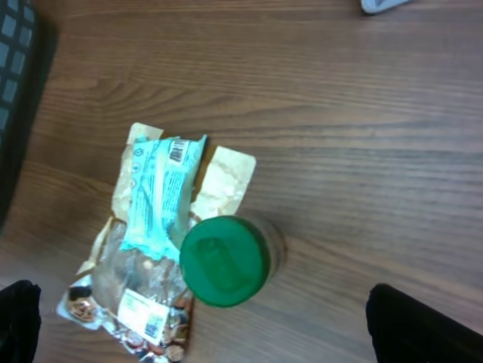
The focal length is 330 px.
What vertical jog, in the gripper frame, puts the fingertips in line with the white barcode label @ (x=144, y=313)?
17.5 cm down

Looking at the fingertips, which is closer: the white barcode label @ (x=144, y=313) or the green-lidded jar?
green-lidded jar

